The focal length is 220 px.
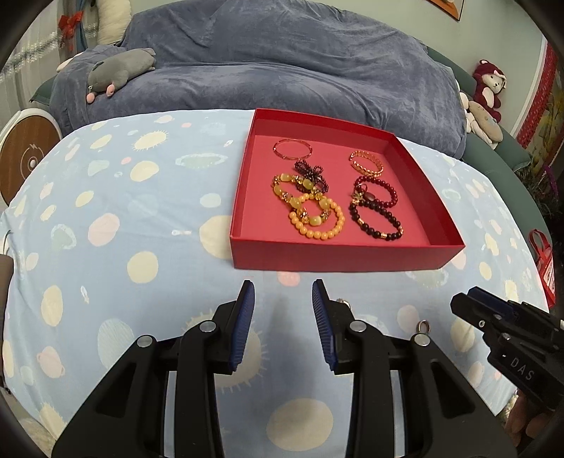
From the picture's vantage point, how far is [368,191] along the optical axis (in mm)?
282

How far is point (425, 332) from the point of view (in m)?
0.17

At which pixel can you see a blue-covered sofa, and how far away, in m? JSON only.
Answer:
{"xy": [282, 70], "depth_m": 0.801}

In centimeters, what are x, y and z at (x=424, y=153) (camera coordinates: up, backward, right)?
(18.3, -41.9, 34.2)

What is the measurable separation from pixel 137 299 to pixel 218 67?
43.70 inches

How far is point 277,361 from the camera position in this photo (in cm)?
14.4

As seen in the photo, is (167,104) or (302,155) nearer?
(302,155)

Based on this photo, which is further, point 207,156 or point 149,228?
point 207,156

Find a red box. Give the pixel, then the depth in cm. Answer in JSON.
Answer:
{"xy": [347, 255], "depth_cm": 17.3}

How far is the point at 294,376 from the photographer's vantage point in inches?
5.41

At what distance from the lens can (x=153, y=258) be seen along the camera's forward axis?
0.18 metres

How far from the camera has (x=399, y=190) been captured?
0.972 ft

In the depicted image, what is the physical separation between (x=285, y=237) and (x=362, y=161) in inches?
8.31

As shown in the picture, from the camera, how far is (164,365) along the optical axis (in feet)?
0.21

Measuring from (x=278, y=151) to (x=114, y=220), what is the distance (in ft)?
0.80

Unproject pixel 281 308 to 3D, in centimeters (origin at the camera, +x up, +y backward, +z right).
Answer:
(-6.6, -17.2, -0.1)

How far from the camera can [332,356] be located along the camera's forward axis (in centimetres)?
6.8

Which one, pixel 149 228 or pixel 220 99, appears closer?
pixel 149 228

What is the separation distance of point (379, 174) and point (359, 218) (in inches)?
4.63
